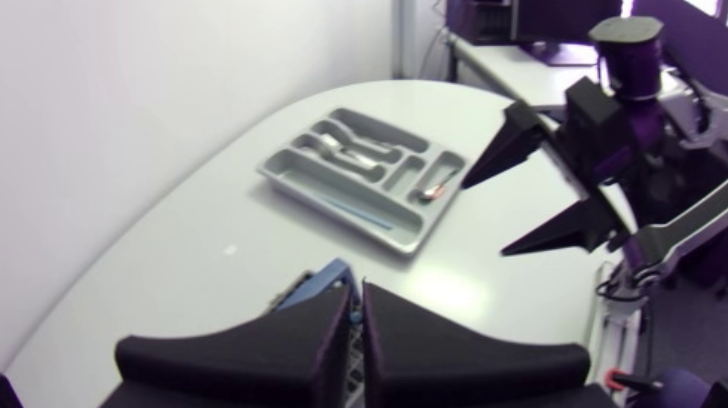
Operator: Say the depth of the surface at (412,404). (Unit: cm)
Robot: 3.8
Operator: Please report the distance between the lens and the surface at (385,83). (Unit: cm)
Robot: 100.5
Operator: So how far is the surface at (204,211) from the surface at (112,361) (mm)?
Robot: 367
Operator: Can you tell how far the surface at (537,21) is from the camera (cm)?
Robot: 102.1
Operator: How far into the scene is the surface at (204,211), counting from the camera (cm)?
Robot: 65.7
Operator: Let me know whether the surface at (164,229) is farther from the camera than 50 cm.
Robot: Yes.
